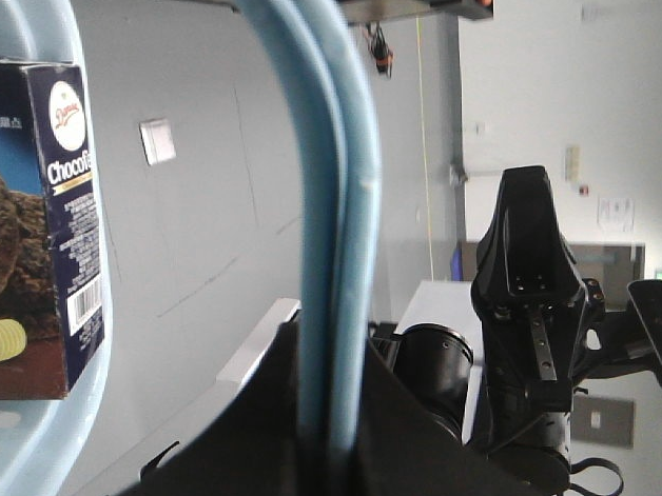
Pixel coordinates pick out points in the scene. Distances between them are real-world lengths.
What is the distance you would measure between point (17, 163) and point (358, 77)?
0.480ft

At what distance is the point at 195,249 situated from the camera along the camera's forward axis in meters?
1.631

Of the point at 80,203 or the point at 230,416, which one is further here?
the point at 80,203

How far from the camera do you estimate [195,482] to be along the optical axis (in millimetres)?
61

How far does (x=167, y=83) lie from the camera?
149.0 centimetres

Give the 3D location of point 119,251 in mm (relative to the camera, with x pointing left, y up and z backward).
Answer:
(550, -8, -1344)

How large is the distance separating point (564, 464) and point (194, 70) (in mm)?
1548

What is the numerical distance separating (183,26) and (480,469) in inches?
67.29

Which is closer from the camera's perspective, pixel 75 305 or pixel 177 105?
pixel 75 305

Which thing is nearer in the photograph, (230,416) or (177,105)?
(230,416)

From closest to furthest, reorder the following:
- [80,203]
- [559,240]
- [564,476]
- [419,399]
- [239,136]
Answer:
[80,203]
[559,240]
[564,476]
[419,399]
[239,136]

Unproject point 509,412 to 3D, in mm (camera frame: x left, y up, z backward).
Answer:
(-119, -110, -358)

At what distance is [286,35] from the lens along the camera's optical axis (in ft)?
0.231

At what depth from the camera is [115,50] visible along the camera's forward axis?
131.3cm

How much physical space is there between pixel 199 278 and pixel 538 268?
145.4 cm

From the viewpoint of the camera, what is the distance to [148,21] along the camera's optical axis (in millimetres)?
1420

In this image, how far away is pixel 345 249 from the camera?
0.079 meters

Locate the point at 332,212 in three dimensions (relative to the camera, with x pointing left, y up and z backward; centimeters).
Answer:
(0.0, 0.5, -7.7)

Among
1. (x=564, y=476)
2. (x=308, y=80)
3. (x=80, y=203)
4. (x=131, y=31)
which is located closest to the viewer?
(x=308, y=80)

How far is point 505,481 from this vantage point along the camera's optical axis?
0.218 feet

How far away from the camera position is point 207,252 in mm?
1686

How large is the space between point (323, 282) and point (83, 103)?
6.40 inches
